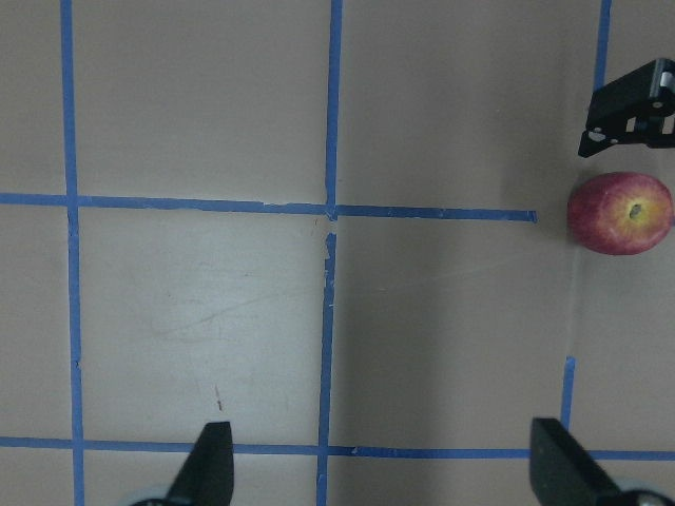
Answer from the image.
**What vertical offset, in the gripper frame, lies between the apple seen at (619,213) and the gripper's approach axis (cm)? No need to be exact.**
Up 6 centimeters

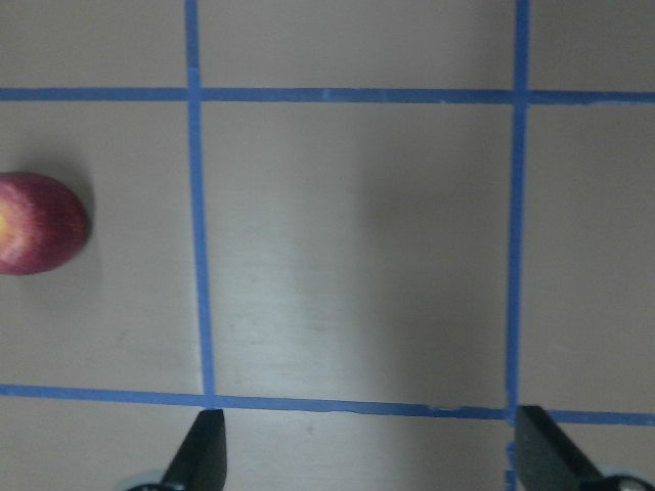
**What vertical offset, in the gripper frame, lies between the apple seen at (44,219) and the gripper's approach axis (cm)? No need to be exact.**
Up 6 centimeters

